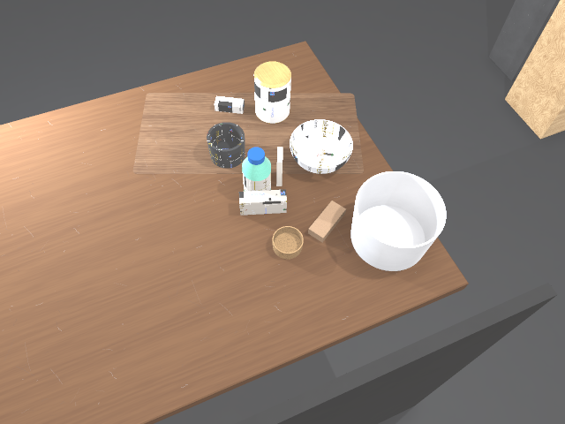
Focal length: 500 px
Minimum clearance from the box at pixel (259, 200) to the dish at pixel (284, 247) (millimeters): 42
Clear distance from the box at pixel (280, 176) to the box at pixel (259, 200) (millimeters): 35
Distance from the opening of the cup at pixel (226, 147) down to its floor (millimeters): 50
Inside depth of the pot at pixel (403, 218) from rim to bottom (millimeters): 97
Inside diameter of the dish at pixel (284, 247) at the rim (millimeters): 52
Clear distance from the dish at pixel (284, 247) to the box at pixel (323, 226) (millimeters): 18
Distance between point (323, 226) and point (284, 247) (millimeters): 81
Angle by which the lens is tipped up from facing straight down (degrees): 32
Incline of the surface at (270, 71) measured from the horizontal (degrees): 0
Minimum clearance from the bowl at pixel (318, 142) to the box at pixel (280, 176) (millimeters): 22
